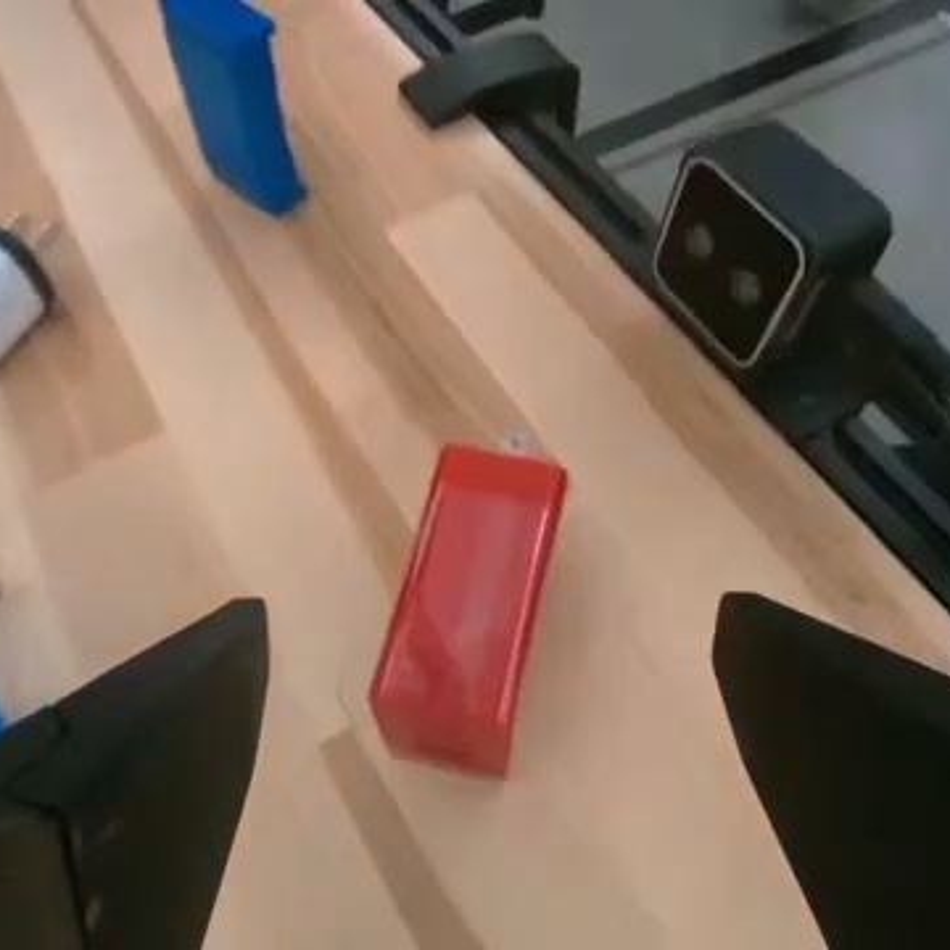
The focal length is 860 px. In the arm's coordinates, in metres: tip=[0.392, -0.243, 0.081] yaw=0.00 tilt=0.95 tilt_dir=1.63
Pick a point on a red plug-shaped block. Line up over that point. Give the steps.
Red plug-shaped block: at (457, 642)
Where the gripper would land: (508, 766)
Error right in the picture ≈ -0.008 m
Error up in the picture ≈ 0.018 m
Picture right, in the arm's axes = (cos(yaw), sin(yaw)) = (cos(0.00), sin(0.00)) = (1.000, 0.000)
Picture up, in the arm's axes = (-sin(yaw), cos(yaw)) = (0.000, 1.000)
Move = error right * picture right + error up * picture up = -0.008 * (1.000, 0.000) + 0.018 * (0.000, 1.000) = (-0.008, 0.018) m
New position = tip + move = (0.392, -0.243) + (-0.008, 0.018) = (0.384, -0.225) m
Distance to move = sqrt((-0.008)^2 + 0.018^2) = 0.01970 m
Lined up before moving (within 0.02 m)? 0.01970 < 0.02, so yes
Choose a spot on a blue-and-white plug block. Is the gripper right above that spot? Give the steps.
Blue-and-white plug block: at (228, 104)
Where the gripper would land: (508, 766)
Error right in the picture ≈ -0.071 m
Error up in the picture ≈ 0.187 m
Picture right, in the arm's axes = (cos(yaw), sin(yaw)) = (cos(0.00), sin(0.00)) = (1.000, 0.000)
Picture up, in the arm's axes = (-sin(yaw), cos(yaw)) = (0.000, 1.000)
Move = error right * picture right + error up * picture up = -0.071 * (1.000, 0.000) + 0.187 * (0.000, 1.000) = (-0.071, 0.187) m
New position = tip + move = (0.392, -0.243) + (-0.071, 0.187) = (0.321, -0.056) m
Distance to move = sqrt((-0.071)^2 + 0.187^2) = 0.200 m
Lined up (within 0.02 m)? 0.200 >= 0.02, so no
